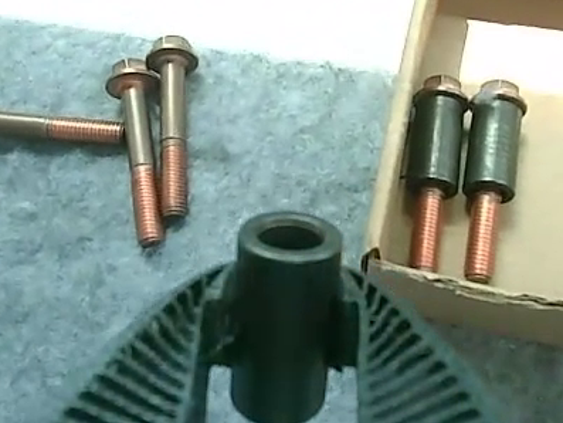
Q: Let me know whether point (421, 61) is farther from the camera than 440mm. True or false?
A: false
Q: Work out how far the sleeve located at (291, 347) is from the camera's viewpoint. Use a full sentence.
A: The distance from the camera to the sleeve located at (291, 347) comes out to 117mm.
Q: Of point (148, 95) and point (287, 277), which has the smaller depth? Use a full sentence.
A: Of point (148, 95) and point (287, 277), nearest the camera position is point (287, 277).
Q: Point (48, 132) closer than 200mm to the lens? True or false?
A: false
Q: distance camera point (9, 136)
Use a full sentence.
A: The z-distance from the camera to point (9, 136) is 250mm.
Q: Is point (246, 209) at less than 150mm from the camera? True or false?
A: false
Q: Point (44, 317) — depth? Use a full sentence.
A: Point (44, 317) has a depth from the camera of 222mm.
